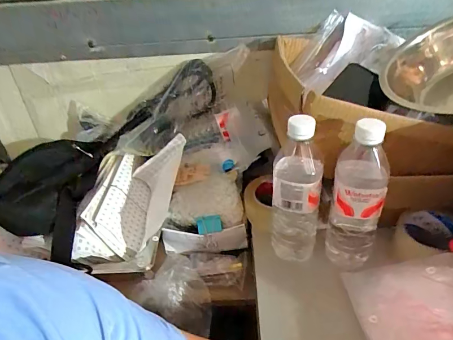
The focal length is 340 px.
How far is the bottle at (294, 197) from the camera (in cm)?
48.3
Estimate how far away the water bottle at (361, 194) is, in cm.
45.9
